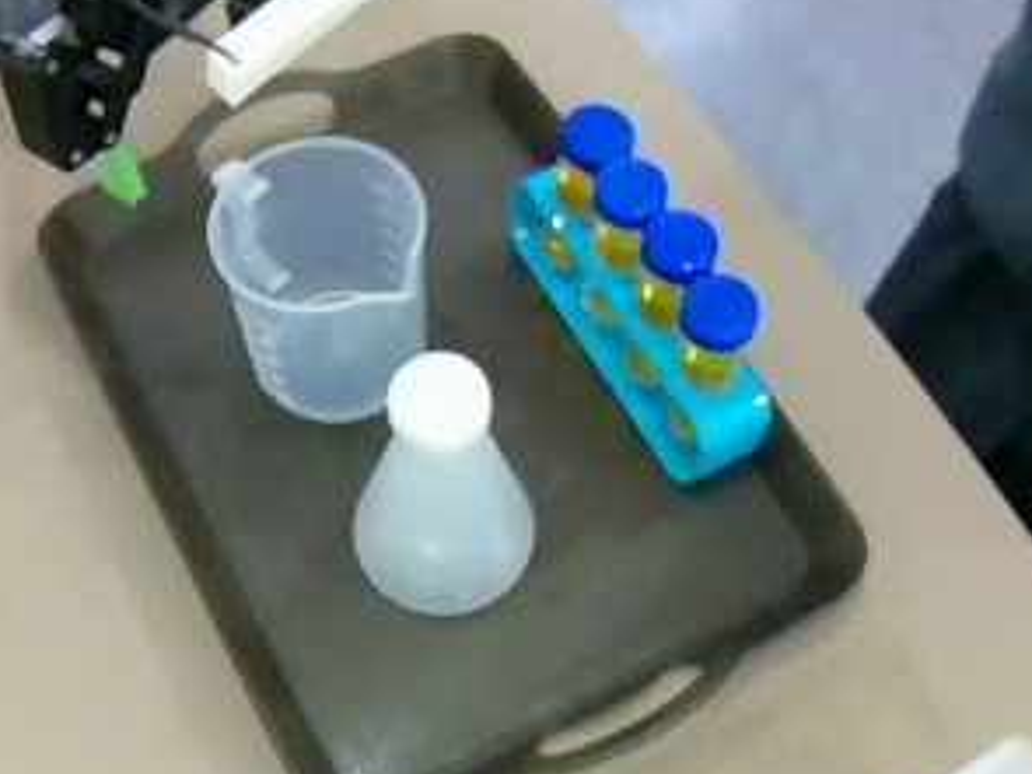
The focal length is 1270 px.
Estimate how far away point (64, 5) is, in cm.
43.7
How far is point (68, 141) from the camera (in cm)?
47.7
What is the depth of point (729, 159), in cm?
69.1
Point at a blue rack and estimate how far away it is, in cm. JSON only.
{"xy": [701, 432], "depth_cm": 56.3}
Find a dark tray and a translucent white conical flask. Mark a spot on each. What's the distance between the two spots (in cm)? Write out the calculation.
Dark tray: at (397, 712), depth: about 57.4 cm
Translucent white conical flask: at (442, 520), depth: about 52.8 cm
Gap across the image: about 8.8 cm
Depth gap = 57.4 - 52.8 = 4.6 cm
Distance = sqrt(gap across the image^2 + depth gap^2) = sqrt(8.8^2 + 4.6^2) = 9.9 cm
